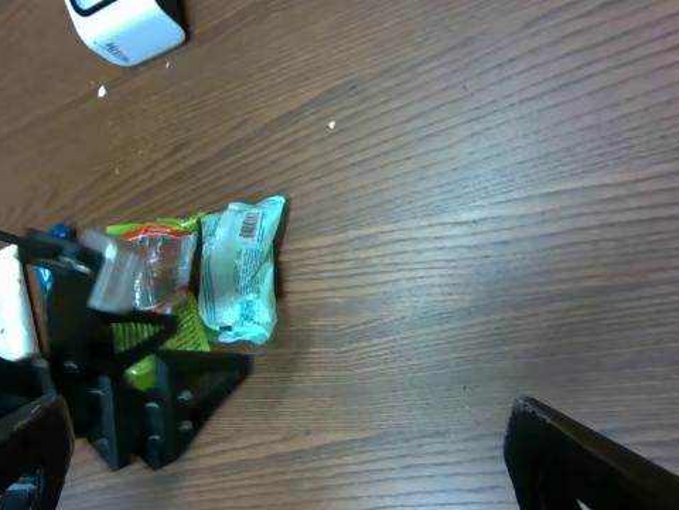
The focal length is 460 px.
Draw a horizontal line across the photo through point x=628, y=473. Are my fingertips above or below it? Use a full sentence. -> In the photo, the fingertips are above point x=628, y=473.
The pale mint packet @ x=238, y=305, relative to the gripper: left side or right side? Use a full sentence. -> The side of the gripper that the pale mint packet @ x=238, y=305 is on is the left.
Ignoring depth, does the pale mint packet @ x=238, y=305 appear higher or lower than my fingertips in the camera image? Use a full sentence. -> In the camera image, the pale mint packet @ x=238, y=305 appears higher than the fingertips.
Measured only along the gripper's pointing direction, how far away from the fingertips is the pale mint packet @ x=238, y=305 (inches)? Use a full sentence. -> Looking down the gripper's axis, the fingertips are behind the pale mint packet @ x=238, y=305 by 10.0 inches.
